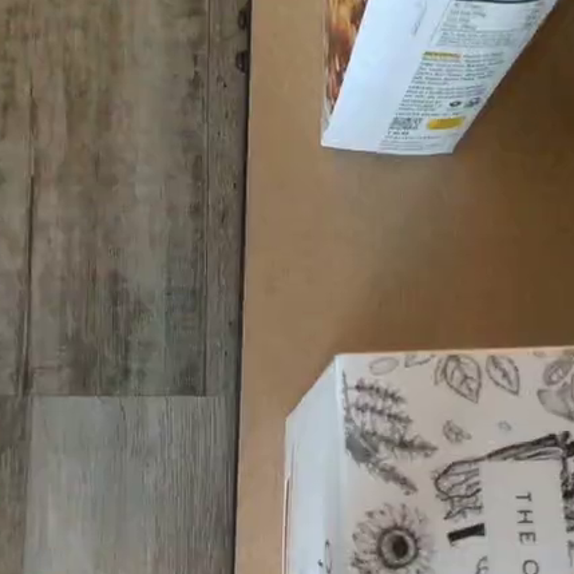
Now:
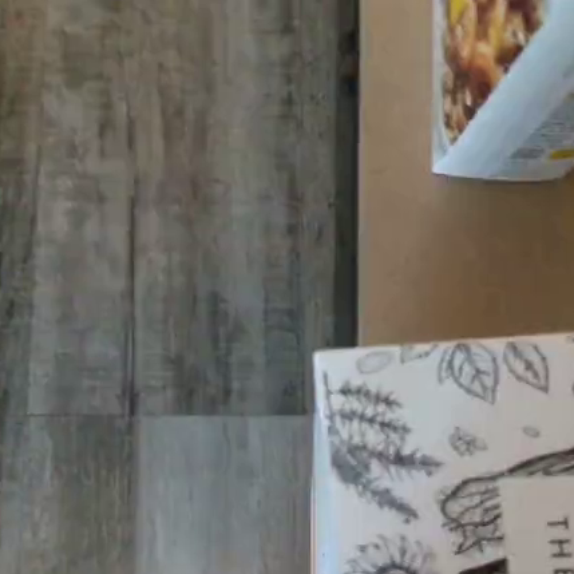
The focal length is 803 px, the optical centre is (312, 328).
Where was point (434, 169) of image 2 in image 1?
[322, 142]
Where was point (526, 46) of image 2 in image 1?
[367, 0]
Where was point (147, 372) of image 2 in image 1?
[44, 352]
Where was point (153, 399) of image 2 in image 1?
[48, 379]
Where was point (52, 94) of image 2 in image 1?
out of view
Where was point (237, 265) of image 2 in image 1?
[139, 245]
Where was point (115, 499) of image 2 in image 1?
[7, 480]
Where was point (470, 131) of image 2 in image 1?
[341, 100]
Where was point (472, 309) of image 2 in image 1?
[359, 282]
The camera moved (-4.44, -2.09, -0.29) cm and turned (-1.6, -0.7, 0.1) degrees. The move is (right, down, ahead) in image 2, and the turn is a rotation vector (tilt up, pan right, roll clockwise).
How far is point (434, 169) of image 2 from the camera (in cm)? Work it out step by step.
Match in image 1: (322, 142)
Lens distortion: small
With the camera's turn undone = (322, 142) rotated by (1.6, 0.7, -0.1) degrees = (332, 118)
Disparity in x = 332 - 434 = -102 px
Pixels from centre = 332 - 312 = 20 px
Depth = (focal length * move right - pixels from centre * move ahead) / disparity = (803 * (-4.44) - 20 * (-0.29)) / (-102) = (-3565.32 - (-5.8)) / (-102) = -3559.52 / (-102) = 34.9 cm
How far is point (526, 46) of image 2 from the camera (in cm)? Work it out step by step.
Match in image 1: (367, 0)
Lens distortion: small
With the camera's turn undone = (367, 0) rotated by (1.6, 0.7, -0.1) degrees = (377, -27)
Disparity in x = 377 - 526 = -149 px
Pixels from centre = 377 - 312 = 65 px
Depth = (focal length * move right - pixels from centre * move ahead) / disparity = (803 * (-4.44) - 65 * (-0.29)) / (-149) = (-3565.32 - (-18.85)) / (-149) = -3546.47 / (-149) = 23.8 cm
